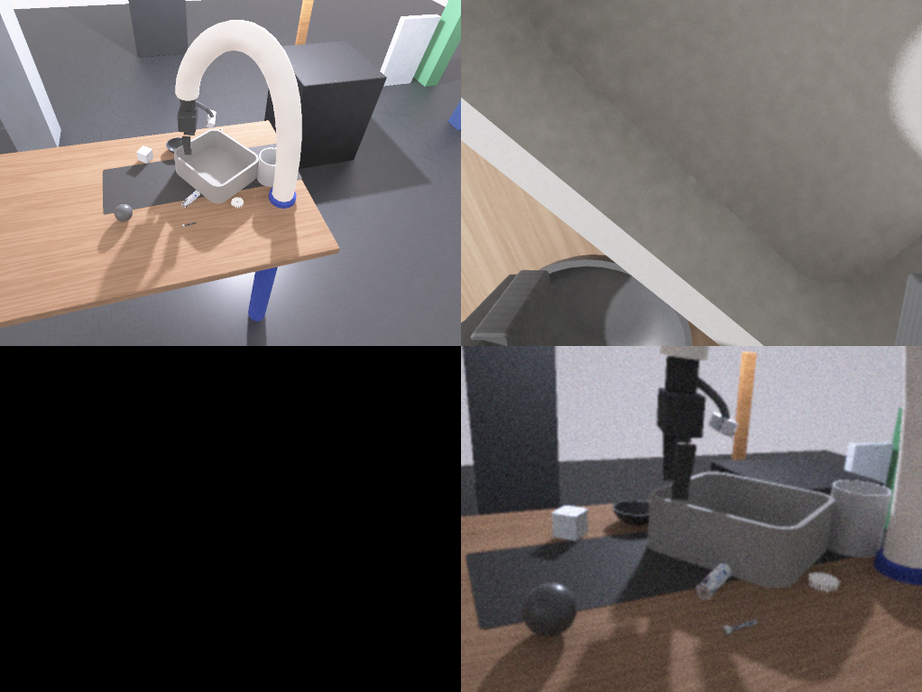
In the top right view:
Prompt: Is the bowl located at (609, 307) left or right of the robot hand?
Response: left

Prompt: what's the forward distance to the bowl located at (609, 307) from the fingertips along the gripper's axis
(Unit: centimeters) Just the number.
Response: 7.1

